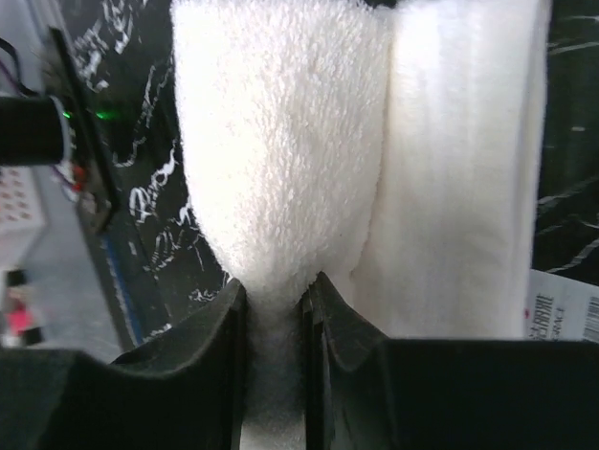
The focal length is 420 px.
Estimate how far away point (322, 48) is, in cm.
12.7
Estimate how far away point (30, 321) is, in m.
0.749
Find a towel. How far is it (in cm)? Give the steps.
Position in the image: (440, 274)
Edges: (383, 158), (537, 172)
Apparent size = √((537 - 383)² + (172 - 158)²) = 155 px
True size ≈ 4.5 cm
Depth = focal length · true size / apparent size = 420 · 4.5 / 155 = 12.2 cm
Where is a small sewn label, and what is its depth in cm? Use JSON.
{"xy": [576, 310], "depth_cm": 12.1}
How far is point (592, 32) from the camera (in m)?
0.108
